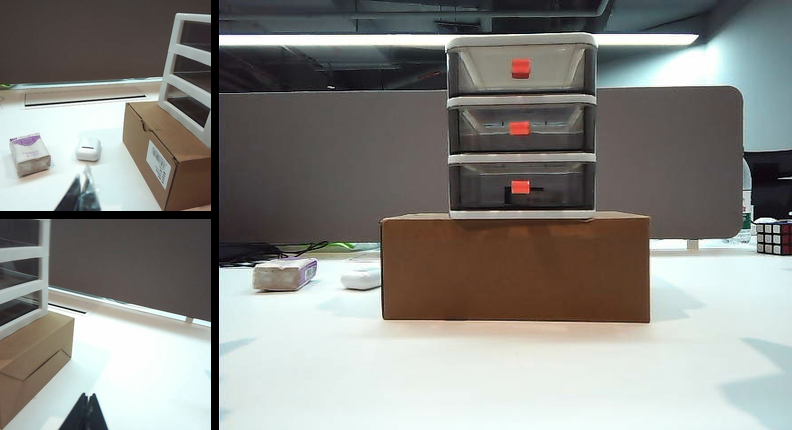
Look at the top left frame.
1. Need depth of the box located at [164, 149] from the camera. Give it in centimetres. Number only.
25.9
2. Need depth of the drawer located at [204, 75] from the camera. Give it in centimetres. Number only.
28.8
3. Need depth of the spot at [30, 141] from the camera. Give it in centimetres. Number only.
33.9
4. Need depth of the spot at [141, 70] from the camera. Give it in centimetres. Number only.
71.7
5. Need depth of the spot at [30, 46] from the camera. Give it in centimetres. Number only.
57.0
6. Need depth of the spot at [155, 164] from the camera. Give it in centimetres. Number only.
28.3
